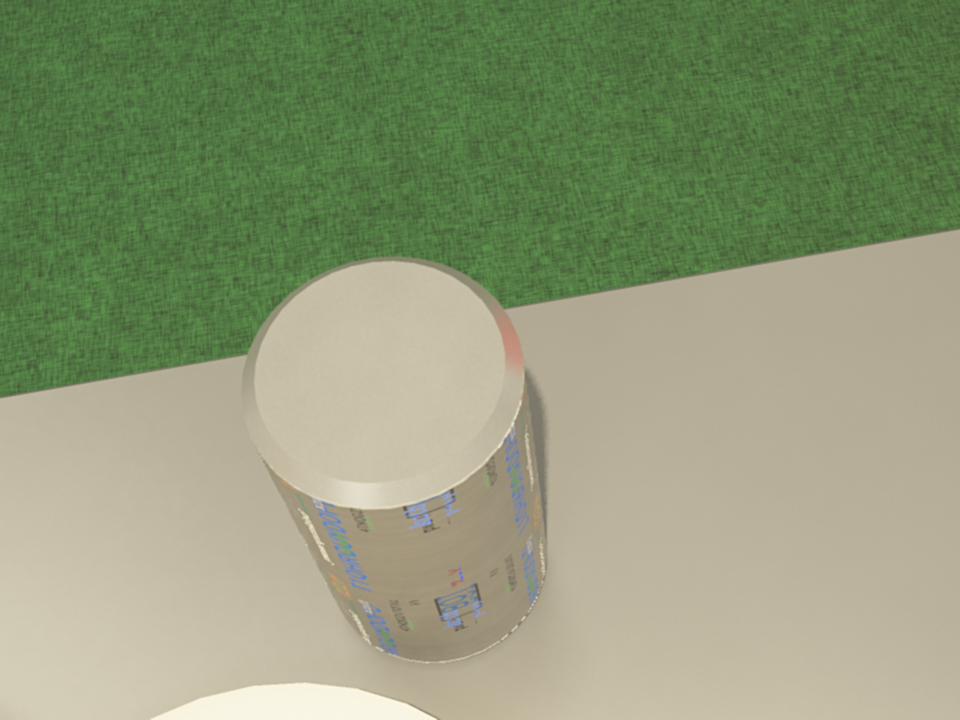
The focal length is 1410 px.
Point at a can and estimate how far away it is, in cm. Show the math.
Pixel: (404, 452)
Endpoints: (292, 517), (528, 399)
Apparent size = √((528 − 292)² + (517 − 399)²) = 264 px
Physical size ≈ 6.4 cm
Distance from the camera = focal length × physical size / apparent size = 1410 × 6.4 / 264 = 34.2 cm
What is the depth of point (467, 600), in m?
0.371
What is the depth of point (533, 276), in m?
1.259
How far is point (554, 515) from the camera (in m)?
0.433
